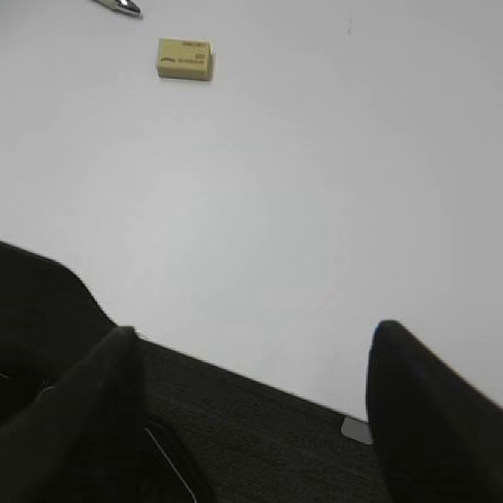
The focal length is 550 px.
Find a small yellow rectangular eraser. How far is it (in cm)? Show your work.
Location: (183, 59)
Edges: (158, 57), (210, 61)
Size in the image = sqrt((210 - 158)**2 + (61 - 57)**2) = 52 px
Physical size ~ 3.3 cm
Depth = focal length * physical size / size in the image = 550 * 3.3 / 52 = 34.9 cm
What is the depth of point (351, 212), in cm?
32.7
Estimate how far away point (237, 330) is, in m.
0.31
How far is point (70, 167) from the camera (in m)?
0.33
